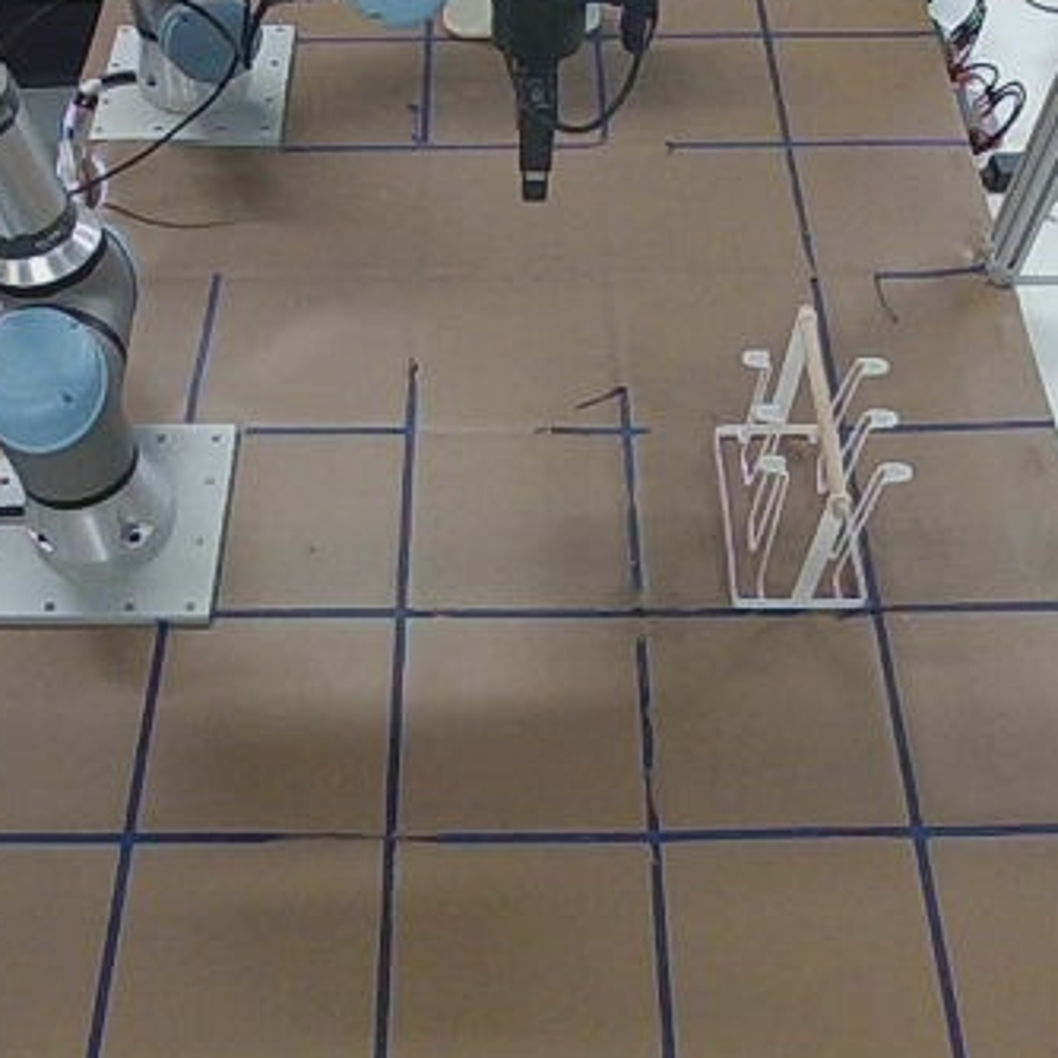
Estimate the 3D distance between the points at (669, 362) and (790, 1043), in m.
0.765
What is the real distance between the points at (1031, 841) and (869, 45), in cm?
118.4
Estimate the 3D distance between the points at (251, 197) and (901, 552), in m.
0.924
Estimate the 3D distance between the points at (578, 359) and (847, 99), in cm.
60.3
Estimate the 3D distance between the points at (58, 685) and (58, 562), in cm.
13.4
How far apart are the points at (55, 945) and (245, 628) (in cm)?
34.9
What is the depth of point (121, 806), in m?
1.081
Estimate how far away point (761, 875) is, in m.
1.041
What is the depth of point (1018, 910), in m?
1.024
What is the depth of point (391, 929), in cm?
102.1
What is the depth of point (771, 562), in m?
1.207
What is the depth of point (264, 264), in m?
1.433
